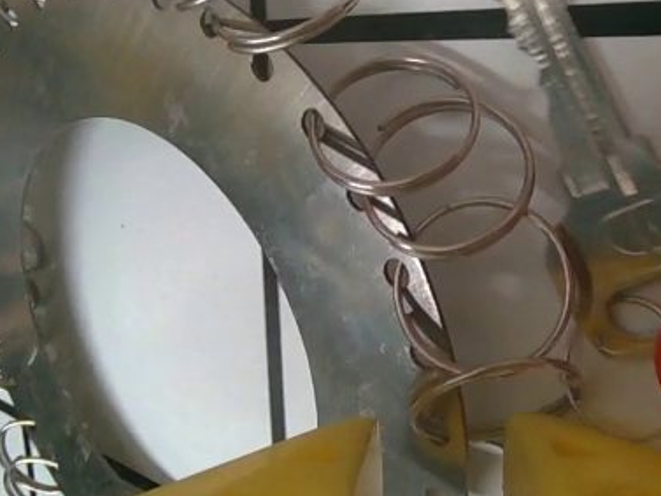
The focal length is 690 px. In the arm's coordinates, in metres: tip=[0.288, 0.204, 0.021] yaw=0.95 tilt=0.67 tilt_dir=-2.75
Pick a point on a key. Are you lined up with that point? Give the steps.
Key: pixel (646, 221)
Spot straight below the gripper: (469, 431)
Error right in the image ≈ 0.023 m
Error up in the image ≈ 0.031 m
Image right, in the arm's axes = (cos(yaw), sin(yaw)) = (cos(0.95), sin(0.95)) = (0.582, 0.813)
Image up, in the arm's axes = (-sin(yaw), cos(yaw)) = (-0.813, 0.582)
Move = error right × image right + error up × image up = 0.023 × (0.582, 0.813) + 0.031 × (-0.813, 0.582) = (-0.012, 0.037) m
Target = tip + move = (0.288, 0.204) + (-0.012, 0.037) = (0.276, 0.241) m
Length of the move = √((-0.012)² + 0.037²) = 0.039 m
Lined up (within 0.02 m)? 0.039 ≥ 0.02, so no
